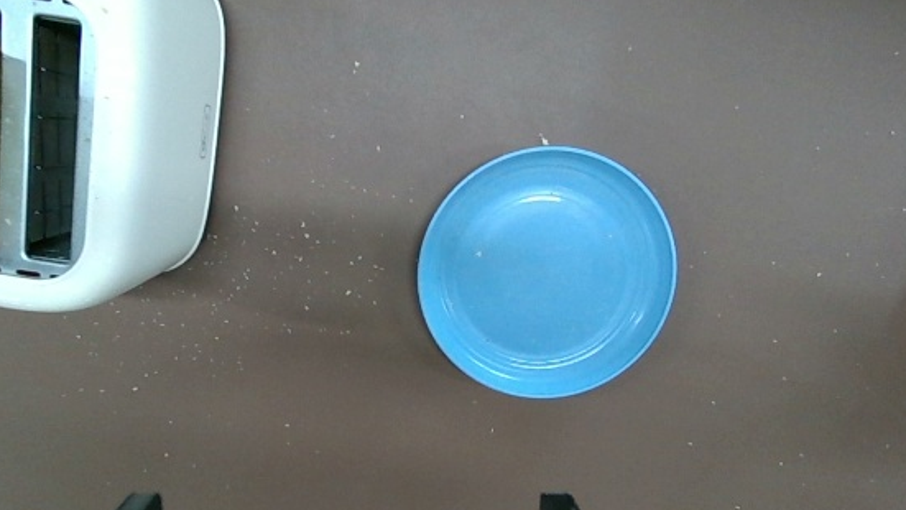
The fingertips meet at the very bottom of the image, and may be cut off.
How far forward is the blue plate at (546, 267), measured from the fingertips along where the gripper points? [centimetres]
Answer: 34.6 centimetres.
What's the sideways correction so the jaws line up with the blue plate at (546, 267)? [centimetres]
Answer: Right by 13.1 centimetres.
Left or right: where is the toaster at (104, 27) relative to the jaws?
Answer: Left.
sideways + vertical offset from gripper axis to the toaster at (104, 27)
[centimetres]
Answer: Left by 13.6 centimetres, up by 16.9 centimetres.
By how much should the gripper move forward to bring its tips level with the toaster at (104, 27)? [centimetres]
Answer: 17.2 centimetres.
